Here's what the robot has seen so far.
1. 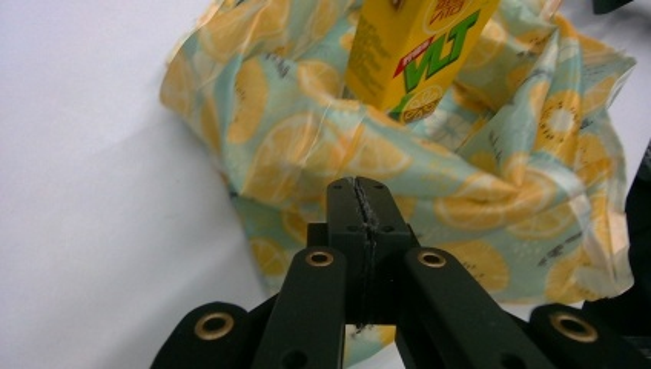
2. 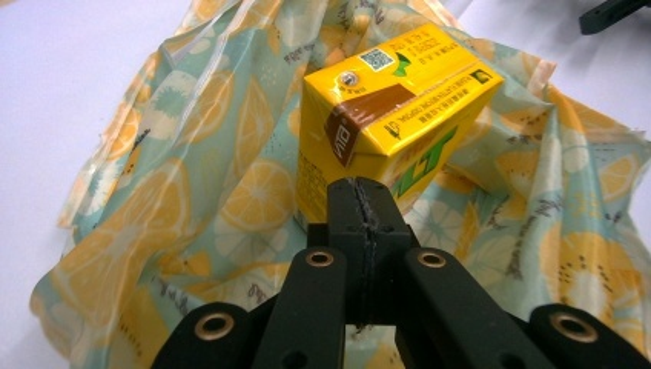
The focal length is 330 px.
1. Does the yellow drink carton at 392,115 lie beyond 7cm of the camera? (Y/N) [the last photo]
Y
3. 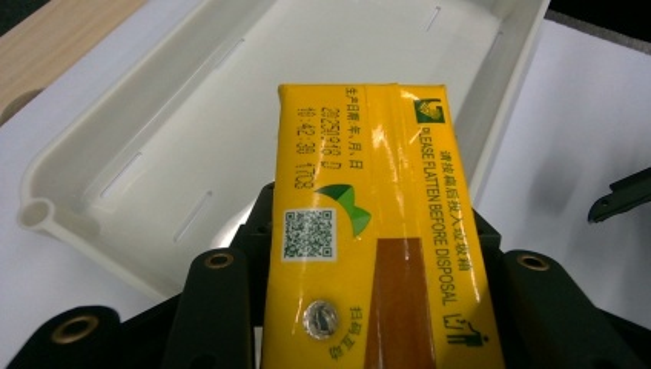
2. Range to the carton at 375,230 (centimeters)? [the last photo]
Along the camera's viewing axis, the carton at 375,230 is 6.9cm out.
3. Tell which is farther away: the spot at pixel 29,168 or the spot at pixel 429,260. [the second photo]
Of the two, the spot at pixel 29,168 and the spot at pixel 429,260, the farther is the spot at pixel 29,168.
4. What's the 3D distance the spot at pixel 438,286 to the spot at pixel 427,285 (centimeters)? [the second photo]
The vector from the spot at pixel 438,286 to the spot at pixel 427,285 has a length of 0.2cm.
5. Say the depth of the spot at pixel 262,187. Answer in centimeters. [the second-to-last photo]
Seen from the camera, the spot at pixel 262,187 lies at a depth of 20.6cm.
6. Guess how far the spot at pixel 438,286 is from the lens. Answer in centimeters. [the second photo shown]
As far as I can tell, the spot at pixel 438,286 is 6.3cm from the camera.
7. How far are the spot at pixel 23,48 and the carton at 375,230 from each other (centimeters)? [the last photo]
The estimated distance from the carton at 375,230 to the spot at pixel 23,48 is 36.9cm.
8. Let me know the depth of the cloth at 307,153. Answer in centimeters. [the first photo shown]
The cloth at 307,153 is at a depth of 12.5cm.
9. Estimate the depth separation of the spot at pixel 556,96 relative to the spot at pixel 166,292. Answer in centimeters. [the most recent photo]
The camera's distance to the spot at pixel 556,96 is greater than its distance to the spot at pixel 166,292 by 9.6cm.
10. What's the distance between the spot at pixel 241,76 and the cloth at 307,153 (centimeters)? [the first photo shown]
The cloth at 307,153 lies at a distance from the spot at pixel 241,76 of about 5.5cm.
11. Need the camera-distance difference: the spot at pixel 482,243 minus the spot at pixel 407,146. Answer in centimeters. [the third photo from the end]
Taking the spot at pixel 407,146 as the reference, the spot at pixel 482,243 is farther away by 2.6cm.
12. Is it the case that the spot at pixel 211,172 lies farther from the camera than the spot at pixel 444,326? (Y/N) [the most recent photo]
Y
